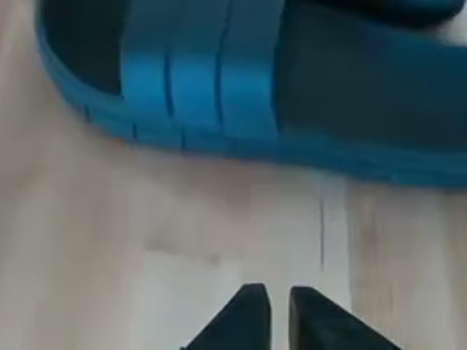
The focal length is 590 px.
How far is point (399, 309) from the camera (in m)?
0.239
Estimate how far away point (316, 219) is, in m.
0.256
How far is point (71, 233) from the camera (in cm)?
24.1
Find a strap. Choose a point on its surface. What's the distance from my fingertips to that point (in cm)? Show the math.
Where the fingertips would meet: at (281, 310), depth: about 11.0 cm
Strap: at (208, 9), depth: about 24.3 cm
Ahead = object depth - fingertip depth = 24.3 - 11.0 = 13.3 cm
Right of the fingertips: about -1.8 cm
Down from the fingertips: about -10.2 cm
Straight-line distance = sqrt(ahead^2 + right^2 + down^2) = sqrt(13.3^2 + (-1.8)^2 + (-10.2)^2) = 16.9 cm
